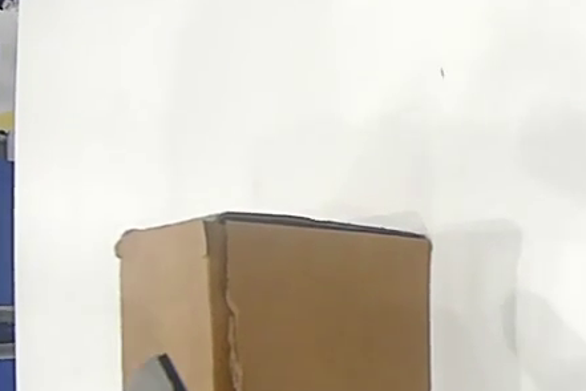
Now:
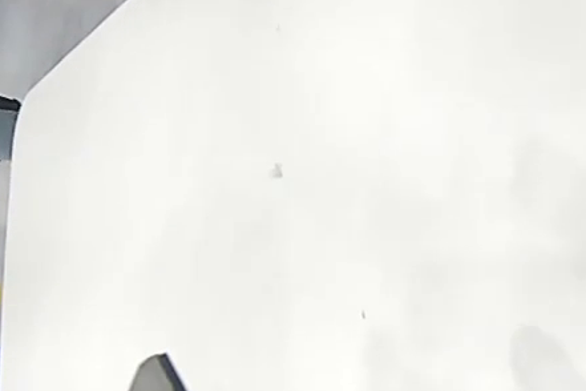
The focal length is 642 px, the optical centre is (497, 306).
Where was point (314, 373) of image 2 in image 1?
[373, 145]
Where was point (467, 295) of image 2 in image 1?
[584, 34]
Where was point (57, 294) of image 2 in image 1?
[74, 81]
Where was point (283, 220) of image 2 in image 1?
out of view
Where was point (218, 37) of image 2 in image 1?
out of view
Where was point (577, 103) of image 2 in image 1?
out of view
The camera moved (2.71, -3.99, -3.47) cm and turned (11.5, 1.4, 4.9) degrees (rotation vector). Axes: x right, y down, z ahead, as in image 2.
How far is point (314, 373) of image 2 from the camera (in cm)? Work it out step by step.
In image 1: (373, 145)
Lens distortion: small
Without the rotation = (373, 145) rotated by (-11.5, -1.4, -4.9) degrees = (353, 288)
Shift in y = 288 - 373 = -85 px
Pixels from centre = 288 - 306 = -18 px
Depth = (focal length * move down - pixels from centre * move ahead) / shift = (642 * (-3.99) - (-18) * (-3.47)) / (-85) = (-2561.58 - 62.46) / (-85) = -2624.04 / (-85) = 30.9 cm
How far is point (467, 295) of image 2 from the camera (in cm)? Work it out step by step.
In image 1: (584, 34)
Lens distortion: small
Without the rotation = (584, 34) rotated by (-11.5, -1.4, -4.9) degrees = (546, 171)
Shift in y = 171 - 295 = -124 px
Pixels from centre = 171 - 306 = -135 px
Depth = (focal length * move down - pixels from centre * move ahead) / shift = (642 * (-3.99) - (-135) * (-3.47)) / (-124) = (-2561.58 - 468.45) / (-124) = -3030.03 / (-124) = 24.4 cm
